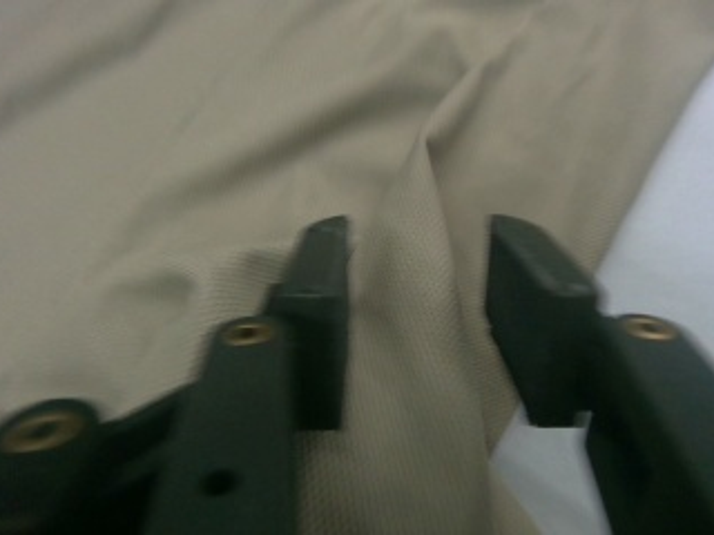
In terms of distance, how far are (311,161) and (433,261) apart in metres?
0.066

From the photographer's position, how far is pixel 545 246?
90 millimetres

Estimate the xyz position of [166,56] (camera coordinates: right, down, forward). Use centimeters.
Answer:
(-7.4, -8.2, 19.2)

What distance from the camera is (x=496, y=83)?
0.509 feet

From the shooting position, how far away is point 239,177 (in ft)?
0.526

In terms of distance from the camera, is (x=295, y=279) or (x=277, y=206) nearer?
(x=295, y=279)

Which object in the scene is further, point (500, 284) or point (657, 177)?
point (657, 177)

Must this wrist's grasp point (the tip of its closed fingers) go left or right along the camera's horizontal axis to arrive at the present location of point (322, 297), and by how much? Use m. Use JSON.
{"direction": "left", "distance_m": 0.021}

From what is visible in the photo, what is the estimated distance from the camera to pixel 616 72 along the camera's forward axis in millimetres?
147

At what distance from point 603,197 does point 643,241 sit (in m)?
0.019

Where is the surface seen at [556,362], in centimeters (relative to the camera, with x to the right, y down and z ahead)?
(3.3, 1.5, 7.7)

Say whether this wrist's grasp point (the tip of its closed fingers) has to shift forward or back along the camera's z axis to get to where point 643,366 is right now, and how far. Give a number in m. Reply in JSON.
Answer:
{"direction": "back", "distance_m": 0.049}

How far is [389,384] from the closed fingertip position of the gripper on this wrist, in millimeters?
21

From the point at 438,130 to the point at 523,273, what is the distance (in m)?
0.071

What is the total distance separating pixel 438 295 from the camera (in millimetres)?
108

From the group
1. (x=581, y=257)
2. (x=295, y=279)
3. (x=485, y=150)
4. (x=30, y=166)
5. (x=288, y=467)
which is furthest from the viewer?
(x=30, y=166)

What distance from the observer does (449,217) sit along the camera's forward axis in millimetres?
136

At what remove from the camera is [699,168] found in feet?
0.447

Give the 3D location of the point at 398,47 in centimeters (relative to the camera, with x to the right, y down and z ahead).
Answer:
(1.5, -7.7, 16.9)

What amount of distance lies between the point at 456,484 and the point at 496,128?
0.338 ft

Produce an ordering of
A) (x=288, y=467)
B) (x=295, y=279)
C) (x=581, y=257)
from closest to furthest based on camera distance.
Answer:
1. (x=288, y=467)
2. (x=295, y=279)
3. (x=581, y=257)

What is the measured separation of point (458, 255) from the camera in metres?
0.130

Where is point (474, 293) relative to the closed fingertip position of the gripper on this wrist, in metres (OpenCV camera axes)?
(0.014, -0.002, 0.010)

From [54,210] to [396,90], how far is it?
12.2 centimetres

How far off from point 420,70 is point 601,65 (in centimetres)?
5.8

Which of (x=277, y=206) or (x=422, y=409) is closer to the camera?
(x=422, y=409)

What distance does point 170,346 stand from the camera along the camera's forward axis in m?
0.124
